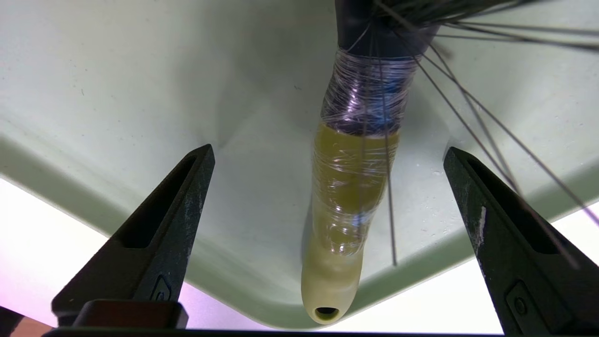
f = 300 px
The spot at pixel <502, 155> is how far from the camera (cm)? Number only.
12.5
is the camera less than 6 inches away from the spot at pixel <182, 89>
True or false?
true
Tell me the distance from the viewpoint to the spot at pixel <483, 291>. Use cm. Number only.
17.7
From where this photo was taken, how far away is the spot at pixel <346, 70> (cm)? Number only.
8.8
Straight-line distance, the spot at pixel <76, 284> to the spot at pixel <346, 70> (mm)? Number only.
83
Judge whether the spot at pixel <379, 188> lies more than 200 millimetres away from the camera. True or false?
false
